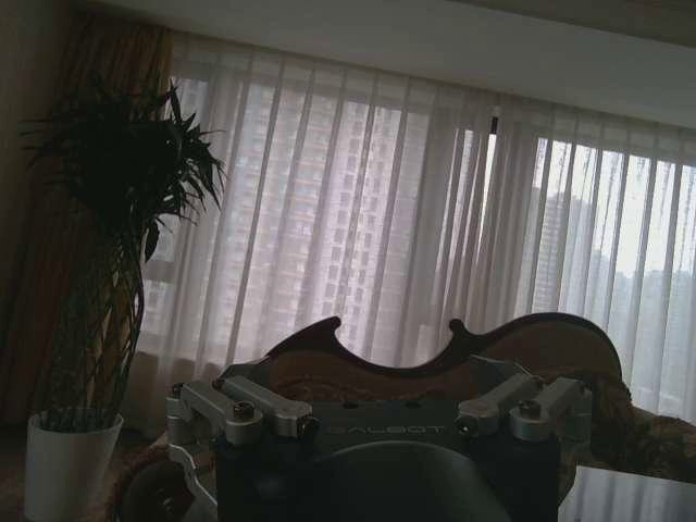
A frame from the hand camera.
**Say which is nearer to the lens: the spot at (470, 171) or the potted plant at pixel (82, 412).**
It's the potted plant at pixel (82, 412).

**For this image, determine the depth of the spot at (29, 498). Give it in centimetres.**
157.0 cm, roughly.

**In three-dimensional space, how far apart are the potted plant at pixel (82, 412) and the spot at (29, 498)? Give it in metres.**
Close to 0.318 m.

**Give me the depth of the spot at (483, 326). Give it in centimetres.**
249.8 cm.

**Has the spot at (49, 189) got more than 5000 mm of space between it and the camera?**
No.

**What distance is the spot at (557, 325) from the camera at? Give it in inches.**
Looks like 75.5 in.

